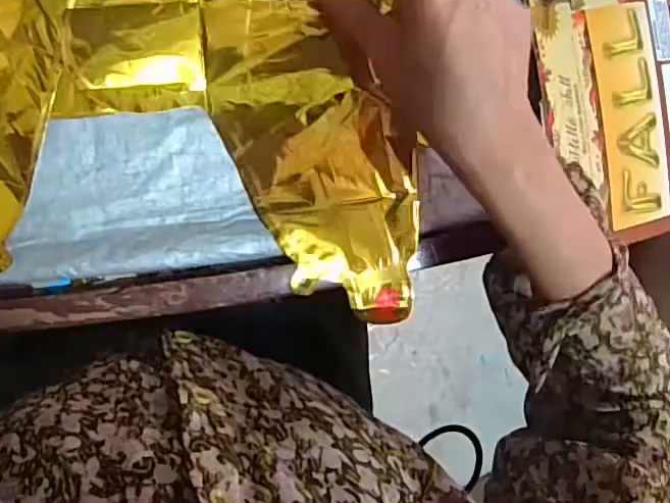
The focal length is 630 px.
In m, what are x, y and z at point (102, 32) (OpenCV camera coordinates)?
(-0.133, -0.128, 0.333)

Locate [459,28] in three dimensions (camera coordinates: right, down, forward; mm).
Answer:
(64, -103, 289)

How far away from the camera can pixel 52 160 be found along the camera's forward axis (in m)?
0.336

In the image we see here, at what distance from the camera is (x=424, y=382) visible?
53.16 inches

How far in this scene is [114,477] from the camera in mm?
247

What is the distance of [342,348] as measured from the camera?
24.13 inches

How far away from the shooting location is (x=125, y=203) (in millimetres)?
355

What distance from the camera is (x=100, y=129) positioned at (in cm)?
34.3

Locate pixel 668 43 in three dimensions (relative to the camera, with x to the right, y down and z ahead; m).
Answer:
(0.297, -0.155, 0.464)

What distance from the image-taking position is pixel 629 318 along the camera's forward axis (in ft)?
1.132

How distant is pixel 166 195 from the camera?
0.363m

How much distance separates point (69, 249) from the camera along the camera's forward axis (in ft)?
1.130
